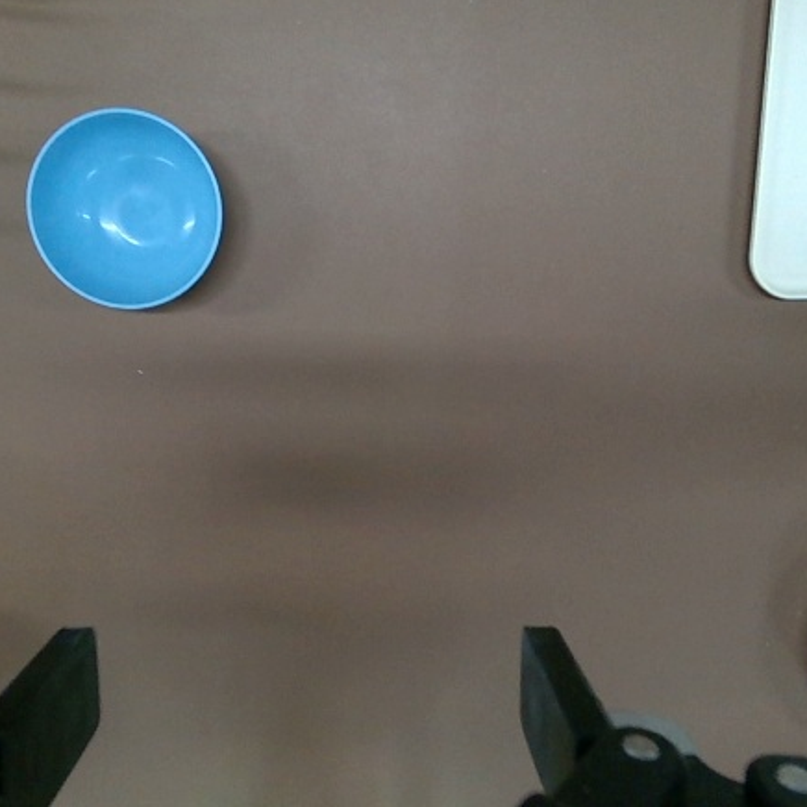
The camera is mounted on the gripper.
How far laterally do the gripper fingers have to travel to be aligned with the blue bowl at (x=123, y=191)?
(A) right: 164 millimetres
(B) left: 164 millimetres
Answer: (B) left: 164 millimetres
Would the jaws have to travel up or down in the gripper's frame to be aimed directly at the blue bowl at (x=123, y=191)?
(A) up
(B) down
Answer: (A) up
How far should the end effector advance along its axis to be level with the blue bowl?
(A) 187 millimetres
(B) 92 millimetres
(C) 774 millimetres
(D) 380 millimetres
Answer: (D) 380 millimetres
